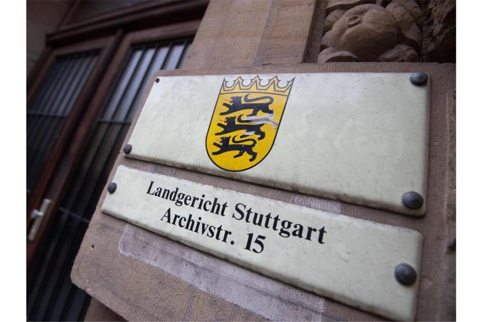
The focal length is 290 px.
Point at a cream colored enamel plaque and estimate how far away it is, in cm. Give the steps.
Location: (295, 133)
Endpoints: (140, 118), (425, 145)
Size in pixels = √((425 - 140)² + (145 - 118)²) = 286 px
Actual size ≈ 44.0 cm
Distance from the camera = focal length · actual size / size in pixels = 290 · 44.0 / 286 = 44.6 cm
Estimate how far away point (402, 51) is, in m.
0.479
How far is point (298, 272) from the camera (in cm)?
38.1
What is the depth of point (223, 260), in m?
0.429
